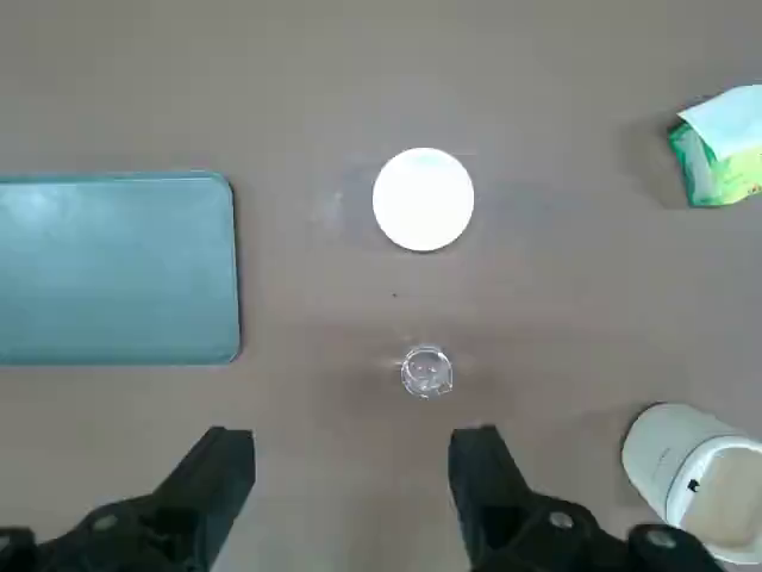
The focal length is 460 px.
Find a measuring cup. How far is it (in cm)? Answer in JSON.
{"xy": [426, 371], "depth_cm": 61.5}
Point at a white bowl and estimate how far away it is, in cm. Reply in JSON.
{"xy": [422, 200], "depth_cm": 57.9}
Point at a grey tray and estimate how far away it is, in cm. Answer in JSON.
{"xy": [113, 268], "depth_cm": 60.4}
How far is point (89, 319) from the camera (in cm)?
61.3
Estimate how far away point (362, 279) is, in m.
0.602
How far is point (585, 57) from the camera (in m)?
0.564
